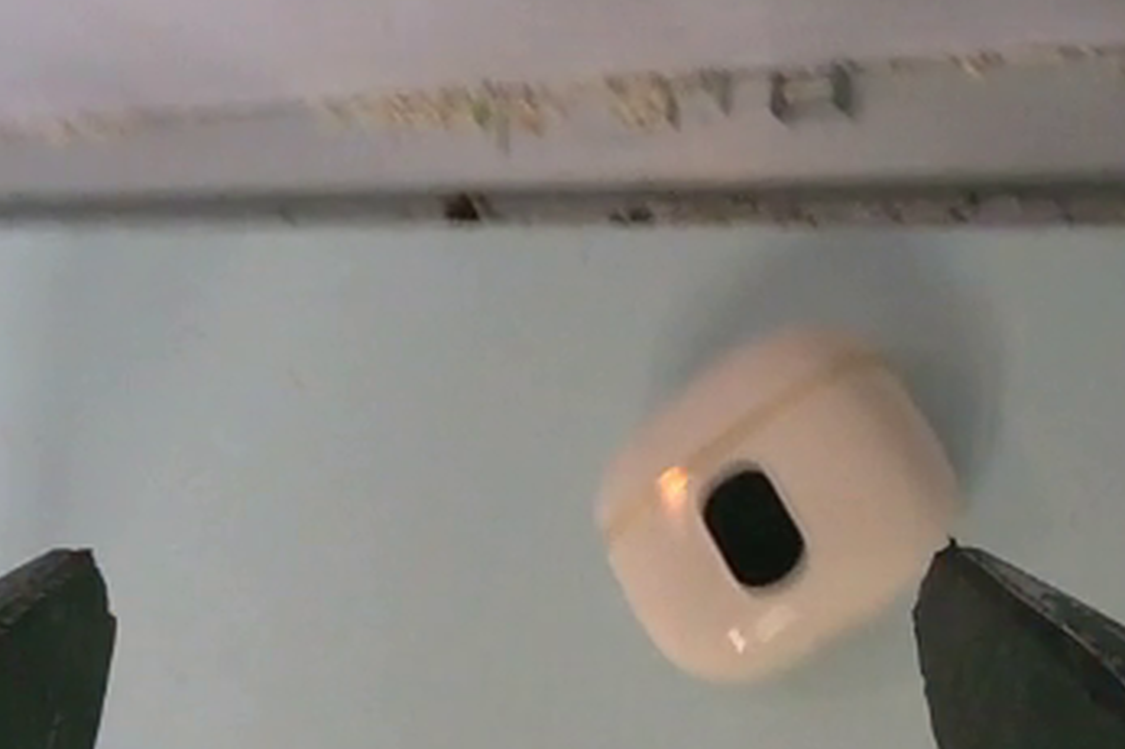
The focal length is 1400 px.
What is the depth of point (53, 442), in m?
0.345
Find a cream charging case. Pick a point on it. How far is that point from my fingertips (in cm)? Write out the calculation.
Where the fingertips would meet: pixel (512, 581), depth ~ 14.9 cm
Cream charging case: pixel (776, 487), depth ~ 21.2 cm
Ahead = object depth - fingertip depth = 21.2 - 14.9 = 6.3 cm
Right of the fingertips ~ 4.0 cm
Down from the fingertips ~ -0.7 cm
Total distance = sqrt(ahead**2 + right**2 + down**2) = sqrt(6.3**2 + 4.0**2 + (-0.7)**2) = 7.5 cm
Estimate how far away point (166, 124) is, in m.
0.349
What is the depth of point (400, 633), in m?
0.268
